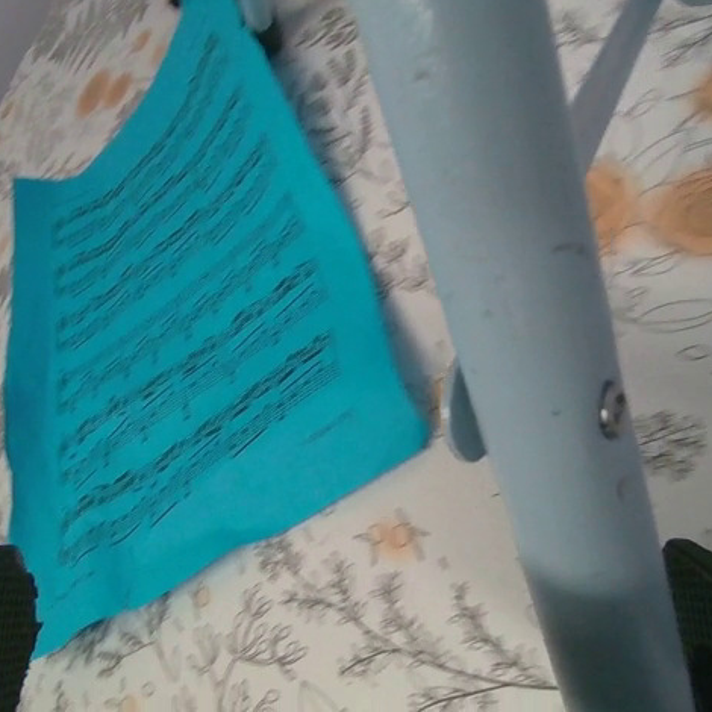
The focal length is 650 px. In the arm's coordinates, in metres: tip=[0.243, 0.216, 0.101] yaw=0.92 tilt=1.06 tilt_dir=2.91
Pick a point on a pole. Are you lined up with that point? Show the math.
Pole: pixel (458, 38)
Going straight down, the gripper lands at: (573, 627)
Gap right in the image: about 0.047 m, after correcting for the viewing angle (in raw pixels, the point is left of the landing spot)
Gap up in the image: about 0.029 m
Image right, in the arm's axes = (cos(yaw), sin(yaw)) = (cos(0.92), sin(0.92)) = (0.606, 0.796)
Image up, in the arm's axes = (-sin(yaw), cos(yaw)) = (-0.796, 0.606)
Move = gap right * image right + gap up * image up = 0.047 * (0.606, 0.796) + 0.029 * (-0.796, 0.606) = (0.005, 0.055) m
Target = tip + move = (0.243, 0.216) + (0.005, 0.055) = (0.248, 0.271) m
Distance to move = sqrt(0.005^2 + 0.055^2) = 0.055 m
Lined up (within 0.02 m)? 0.055 >= 0.02, so no
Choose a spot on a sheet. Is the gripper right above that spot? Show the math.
Sheet: pixel (209, 408)
Going straight down, the gripper lands at: (573, 627)
Gap right in the image: about -0.134 m
Gap up in the image: about 0.088 m
Image right, in the arm's axes = (cos(yaw), sin(yaw)) = (cos(0.92), sin(0.92)) = (0.606, 0.796)
Image up, in the arm's axes = (-sin(yaw), cos(yaw)) = (-0.796, 0.606)
Move = gap right * image right + gap up * image up = -0.134 * (0.606, 0.796) + 0.088 * (-0.796, 0.606) = (-0.151, -0.053) m
Target = tip + move = (0.243, 0.216) + (-0.151, -0.053) = (0.092, 0.163) m
Distance to move = sqrt((-0.151)^2 + (-0.053)^2) = 0.160 m
Lined up (within 0.02 m)? 0.160 >= 0.02, so no
